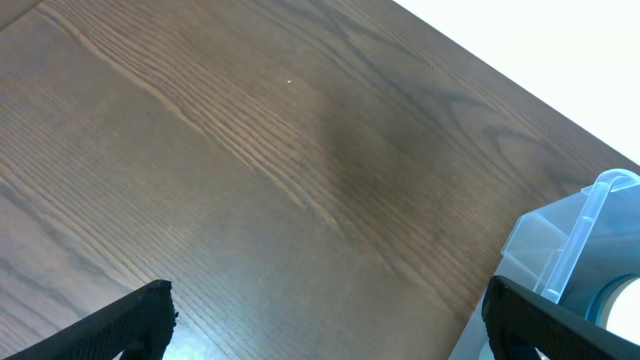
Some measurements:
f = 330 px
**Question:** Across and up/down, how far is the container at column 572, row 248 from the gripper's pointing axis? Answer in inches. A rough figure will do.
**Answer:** Go 9 inches to the right and 4 inches down.

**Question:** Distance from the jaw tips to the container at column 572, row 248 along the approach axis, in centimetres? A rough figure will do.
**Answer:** The container at column 572, row 248: 16 centimetres.

